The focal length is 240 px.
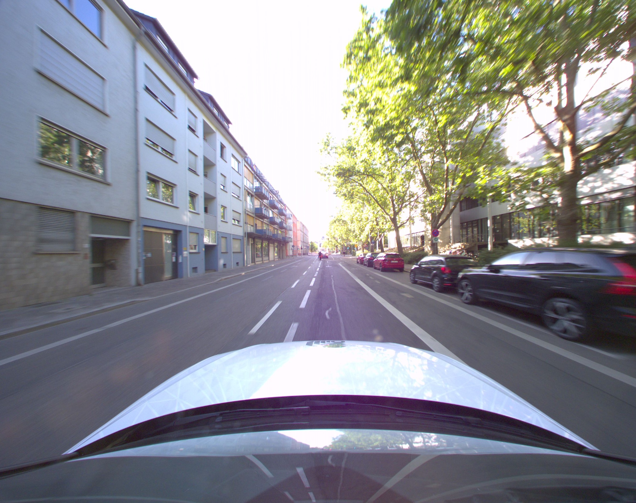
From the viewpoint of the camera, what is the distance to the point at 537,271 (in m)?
4.91

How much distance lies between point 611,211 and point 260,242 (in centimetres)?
3543

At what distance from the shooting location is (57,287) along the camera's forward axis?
8.04 m

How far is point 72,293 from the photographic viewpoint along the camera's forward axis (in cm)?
853

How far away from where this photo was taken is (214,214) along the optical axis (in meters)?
20.1

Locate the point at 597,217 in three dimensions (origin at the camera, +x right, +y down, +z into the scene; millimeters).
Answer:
(21754, -2505, 18828)

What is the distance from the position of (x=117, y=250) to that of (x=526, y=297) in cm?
1541

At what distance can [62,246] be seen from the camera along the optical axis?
328 inches

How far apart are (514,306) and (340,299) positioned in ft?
14.7

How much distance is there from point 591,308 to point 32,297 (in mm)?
13713

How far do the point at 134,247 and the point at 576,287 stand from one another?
15.2 m

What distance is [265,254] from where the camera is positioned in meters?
38.7

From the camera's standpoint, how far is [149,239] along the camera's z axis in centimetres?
1272

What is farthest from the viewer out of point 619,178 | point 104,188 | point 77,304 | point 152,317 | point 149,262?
point 619,178

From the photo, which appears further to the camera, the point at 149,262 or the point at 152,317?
the point at 149,262

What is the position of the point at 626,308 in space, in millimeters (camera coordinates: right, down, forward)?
(4427, 832, 3462)

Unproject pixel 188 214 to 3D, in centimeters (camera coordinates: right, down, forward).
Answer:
(-893, -236, 1588)

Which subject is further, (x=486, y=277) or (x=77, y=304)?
(x=77, y=304)

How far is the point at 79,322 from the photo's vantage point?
5972 mm

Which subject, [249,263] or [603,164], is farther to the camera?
[249,263]

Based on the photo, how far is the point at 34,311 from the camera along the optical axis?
6527 mm

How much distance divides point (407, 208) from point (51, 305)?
32.8 m

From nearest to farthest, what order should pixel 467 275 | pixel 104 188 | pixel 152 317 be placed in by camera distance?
pixel 152 317 < pixel 467 275 < pixel 104 188
